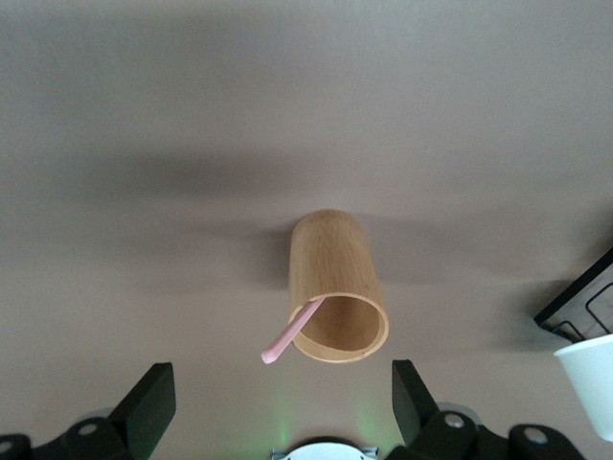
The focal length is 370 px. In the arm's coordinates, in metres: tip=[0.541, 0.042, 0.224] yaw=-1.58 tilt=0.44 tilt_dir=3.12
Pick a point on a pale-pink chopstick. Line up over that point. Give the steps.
Pale-pink chopstick: at (273, 352)
Going straight down, the gripper lands at: (296, 172)
Error right in the image ≈ -0.011 m
Error up in the image ≈ -0.039 m
Image right, in the arm's axes = (cos(yaw), sin(yaw)) = (cos(-1.58), sin(-1.58)) = (-0.009, -1.000)
Image up, in the arm's axes = (-sin(yaw), cos(yaw)) = (1.000, -0.009)
Move = error right × image right + error up × image up = -0.011 × (-0.009, -1.000) + (-0.039) × (1.000, -0.009) = (-0.039, 0.011) m
New position = tip + move = (0.541, 0.042) + (-0.039, 0.011) = (0.502, 0.053) m
Length of the move = √((-0.039)² + 0.011²) = 0.041 m
Lined up before the move (within 0.02 m)? 0.041 ≥ 0.02, so no
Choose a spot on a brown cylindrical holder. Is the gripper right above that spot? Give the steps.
Brown cylindrical holder: at (330, 264)
Going straight down, the gripper lands at: (296, 172)
Error right in the image ≈ 0.029 m
Error up in the image ≈ -0.045 m
Image right, in the arm's axes = (cos(yaw), sin(yaw)) = (cos(-1.58), sin(-1.58)) = (-0.009, -1.000)
Image up, in the arm's axes = (-sin(yaw), cos(yaw)) = (1.000, -0.009)
Move = error right × image right + error up × image up = 0.029 × (-0.009, -1.000) + (-0.045) × (1.000, -0.009) = (-0.045, -0.029) m
New position = tip + move = (0.541, 0.042) + (-0.045, -0.029) = (0.496, 0.013) m
Length of the move = √((-0.045)² + (-0.029)²) = 0.054 m
Lined up (within 0.02 m)? 0.054 ≥ 0.02, so no
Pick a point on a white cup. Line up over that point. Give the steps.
White cup: at (586, 359)
Going straight down, the gripper lands at: (296, 172)
Error right in the image ≈ 0.277 m
Error up in the image ≈ -0.155 m
Image right, in the arm's axes = (cos(yaw), sin(yaw)) = (cos(-1.58), sin(-1.58)) = (-0.009, -1.000)
Image up, in the arm's axes = (-sin(yaw), cos(yaw)) = (1.000, -0.009)
Move = error right × image right + error up × image up = 0.277 × (-0.009, -1.000) + (-0.155) × (1.000, -0.009) = (-0.157, -0.276) m
New position = tip + move = (0.541, 0.042) + (-0.157, -0.276) = (0.384, -0.234) m
Length of the move = √((-0.157)² + (-0.276)²) = 0.318 m
Lined up before the move (within 0.02 m)? 0.318 ≥ 0.02, so no
